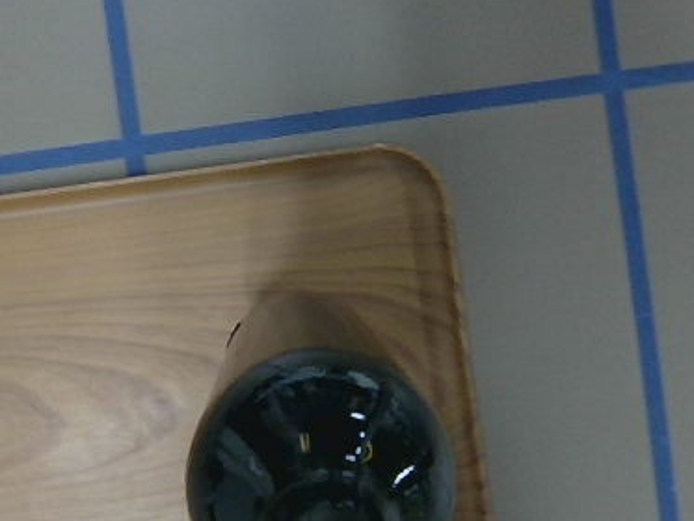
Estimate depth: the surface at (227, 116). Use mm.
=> 436 mm
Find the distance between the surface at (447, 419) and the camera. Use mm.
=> 442 mm
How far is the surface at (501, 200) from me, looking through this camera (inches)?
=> 17.6 in
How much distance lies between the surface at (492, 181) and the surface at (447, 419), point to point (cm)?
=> 12.3 cm
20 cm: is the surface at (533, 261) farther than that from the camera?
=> yes
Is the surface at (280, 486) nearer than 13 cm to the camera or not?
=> no
